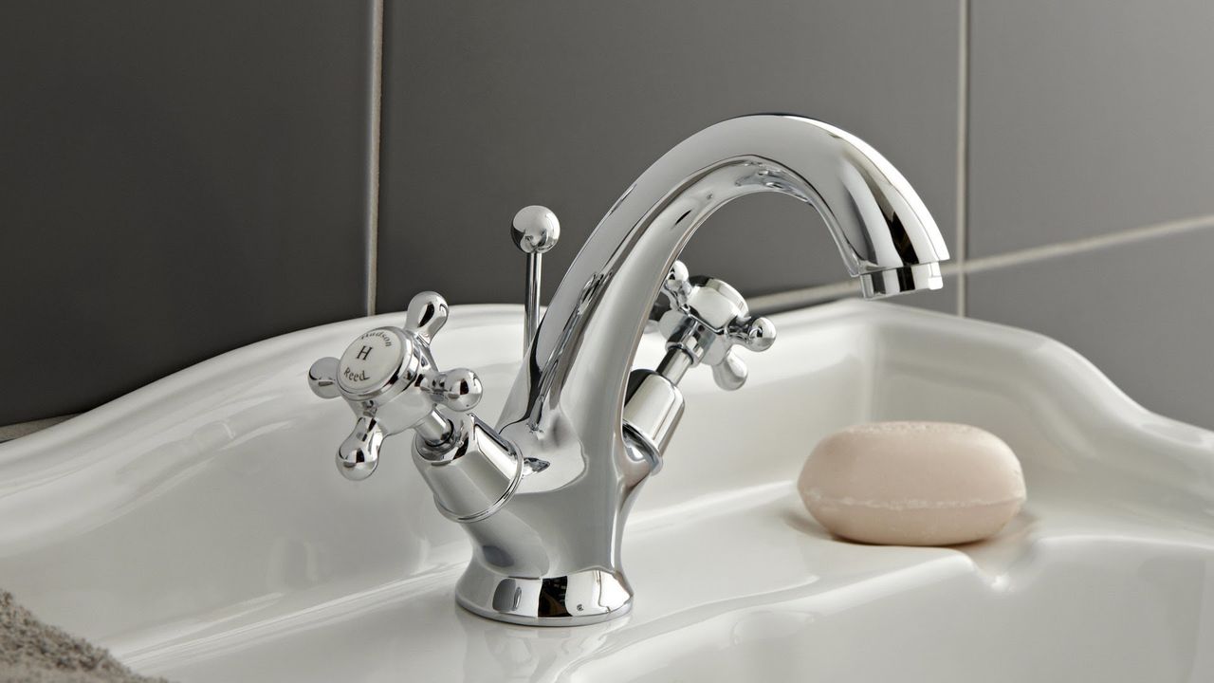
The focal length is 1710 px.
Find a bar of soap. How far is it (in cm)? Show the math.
Position in the image: (911, 483)
Edge pixels: (798, 483), (1023, 485)
Size in the image = √((1023 - 798)² + (485 - 483)²) = 225 px
Real size ≈ 8.2 cm
Depth = focal length · real size / size in the image = 1710 · 8.2 / 225 = 62.3 cm
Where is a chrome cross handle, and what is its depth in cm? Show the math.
Position in the image: (686, 349)
Edge pixels: (635, 446), (732, 288)
Size in the image = √((732 - 635)² + (446 - 288)²) = 185 px
Real size ≈ 6.0 cm
Depth = focal length · real size / size in the image = 1710 · 6.0 / 185 = 55.5 cm
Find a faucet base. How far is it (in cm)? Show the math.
Position in the image: (544, 597)
Edge pixels: (455, 593), (632, 599)
Size in the image = √((632 - 455)² + (599 - 593)²) = 177 px
Real size ≈ 5.6 cm
Depth = focal length · real size / size in the image = 1710 · 5.6 / 177 = 54.1 cm
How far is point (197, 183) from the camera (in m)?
0.55
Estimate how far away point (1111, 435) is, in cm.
68.6
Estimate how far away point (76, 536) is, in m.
0.50
